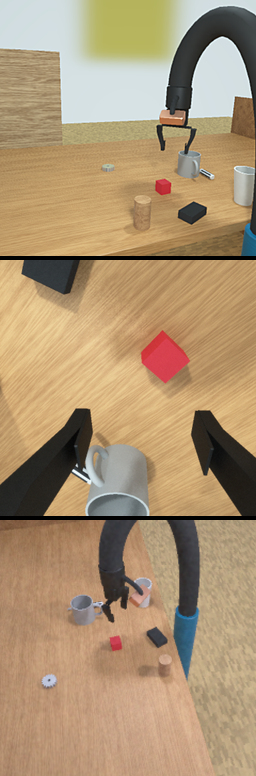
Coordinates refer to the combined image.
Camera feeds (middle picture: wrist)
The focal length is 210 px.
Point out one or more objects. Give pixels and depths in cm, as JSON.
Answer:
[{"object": "block", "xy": [164, 357], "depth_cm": 22.1}, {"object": "mug", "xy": [117, 479], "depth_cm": 26.9}]

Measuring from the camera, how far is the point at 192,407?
29.0cm

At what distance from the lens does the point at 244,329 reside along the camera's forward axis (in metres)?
0.240

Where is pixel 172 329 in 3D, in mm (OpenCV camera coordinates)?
(51, -67, 243)

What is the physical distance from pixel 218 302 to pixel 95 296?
0.133m

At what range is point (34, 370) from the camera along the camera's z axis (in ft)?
0.895

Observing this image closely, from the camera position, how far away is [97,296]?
0.752ft

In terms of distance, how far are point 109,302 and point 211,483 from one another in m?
0.326

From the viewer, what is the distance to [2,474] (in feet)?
1.202

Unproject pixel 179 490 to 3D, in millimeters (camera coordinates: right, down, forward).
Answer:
(90, 178, 370)

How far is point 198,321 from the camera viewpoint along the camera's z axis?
238 millimetres

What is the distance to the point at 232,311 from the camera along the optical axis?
232 millimetres

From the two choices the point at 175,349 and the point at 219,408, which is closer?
the point at 175,349

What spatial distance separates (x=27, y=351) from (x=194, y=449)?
10.71 inches

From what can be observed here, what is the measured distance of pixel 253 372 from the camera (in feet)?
0.865

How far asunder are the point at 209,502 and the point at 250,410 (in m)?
0.200

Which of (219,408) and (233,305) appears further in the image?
(219,408)
